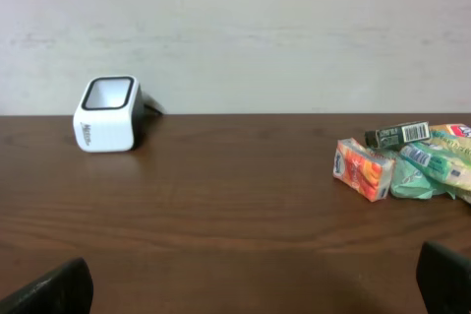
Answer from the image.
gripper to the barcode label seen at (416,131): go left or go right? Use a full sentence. In this image, the barcode label seen at (416,131) sits on the gripper's right.
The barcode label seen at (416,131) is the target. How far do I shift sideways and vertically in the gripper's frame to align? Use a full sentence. The gripper should go 8.1 in to the right and 2.1 in down.
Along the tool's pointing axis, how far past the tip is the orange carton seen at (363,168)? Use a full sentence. The remaining forward travel before the fingers are even with the orange carton seen at (363,168) is 10.2 in.
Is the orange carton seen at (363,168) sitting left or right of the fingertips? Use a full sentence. To grasp the orange carton seen at (363,168), the jaws have to slide right.
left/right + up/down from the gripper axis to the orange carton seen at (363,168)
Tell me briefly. Shift 5.2 in to the right and 3.4 in down.
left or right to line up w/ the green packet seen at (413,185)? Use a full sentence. With the gripper as reference, the green packet seen at (413,185) sits to the right.
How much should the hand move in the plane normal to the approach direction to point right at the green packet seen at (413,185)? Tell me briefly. Shift 7.6 in to the right and 4.1 in down.
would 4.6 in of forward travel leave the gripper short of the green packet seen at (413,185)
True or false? True
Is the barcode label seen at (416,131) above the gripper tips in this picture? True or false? True.
